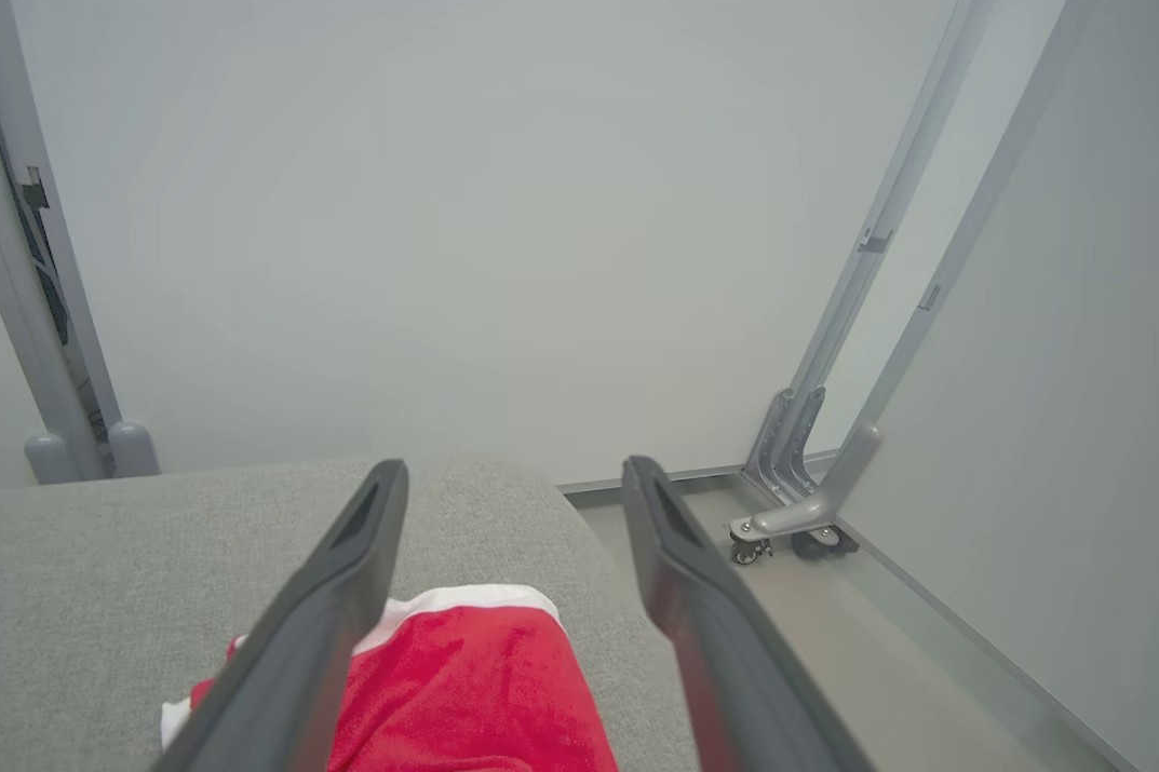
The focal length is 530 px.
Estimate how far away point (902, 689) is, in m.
0.678
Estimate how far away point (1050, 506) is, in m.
0.576
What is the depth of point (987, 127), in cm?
65.1
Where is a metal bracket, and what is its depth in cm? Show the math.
Pixel: (807, 514)
Opposite edges: (754, 541), (875, 451)
Apparent size = sqrt((875 - 754)**2 + (541 - 451)**2) = 151 px
Actual size ~ 21.7 cm
Distance = focal length * actual size / apparent size = 530 * 21.7 / 151 = 76.2 cm
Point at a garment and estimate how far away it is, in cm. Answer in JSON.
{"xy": [467, 692], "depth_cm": 19.2}
